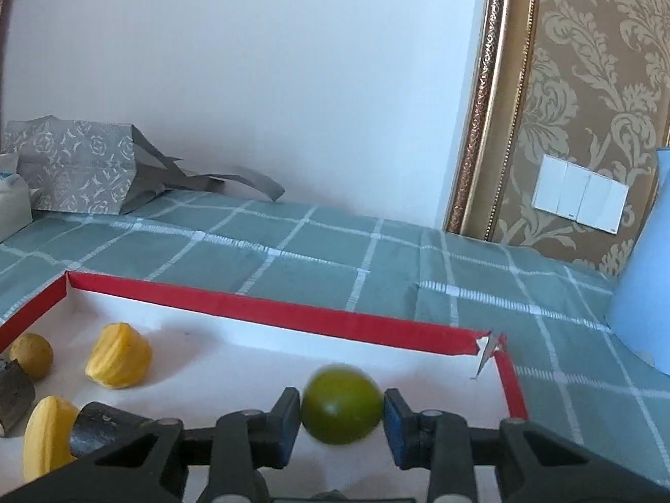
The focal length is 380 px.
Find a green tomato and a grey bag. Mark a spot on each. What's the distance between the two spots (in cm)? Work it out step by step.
Green tomato: at (343, 404), depth: about 12.7 cm
Grey bag: at (80, 166), depth: about 39.1 cm
Difference across the image: about 41.3 cm
Depth difference = 39.1 - 12.7 = 26.4 cm
Straight-line distance = sqrt(difference across the image^2 + depth difference^2) = sqrt(41.3^2 + 26.4^2) = 49.0 cm
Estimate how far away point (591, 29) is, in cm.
37.2
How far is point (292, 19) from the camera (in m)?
0.522
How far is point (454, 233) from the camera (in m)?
0.570
